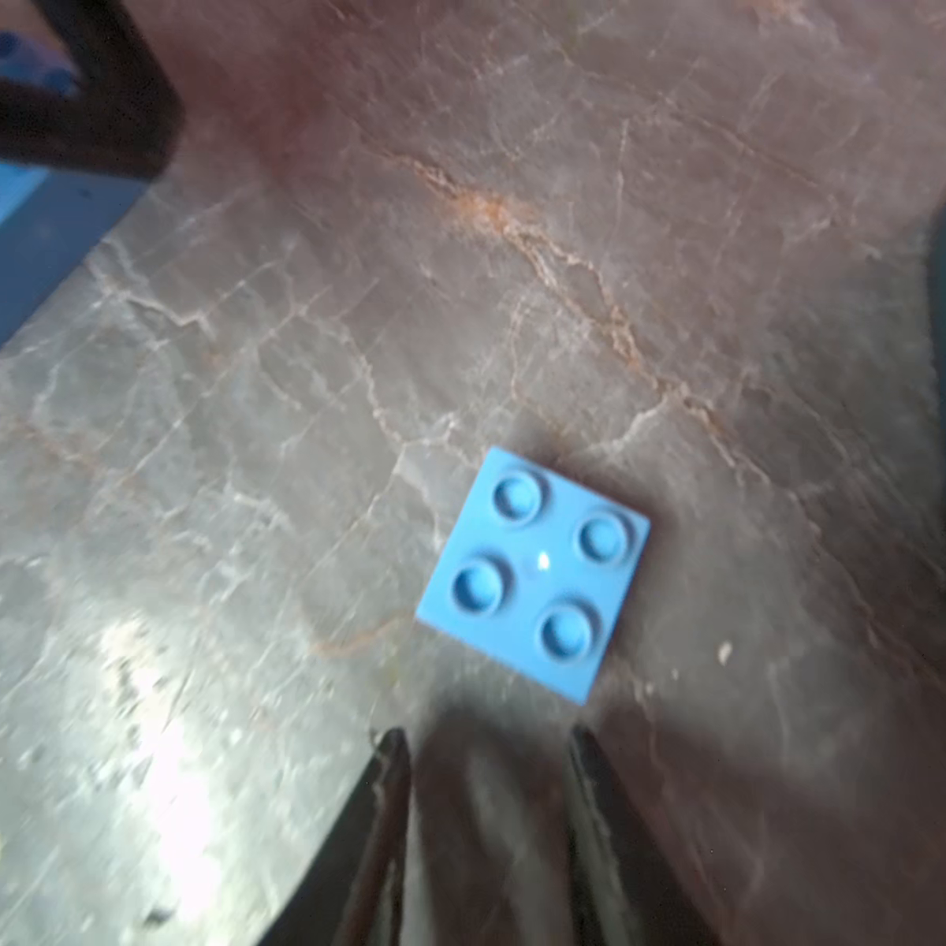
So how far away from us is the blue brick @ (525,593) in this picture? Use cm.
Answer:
around 9.2 cm
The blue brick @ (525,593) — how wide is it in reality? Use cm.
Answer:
around 3.1 cm
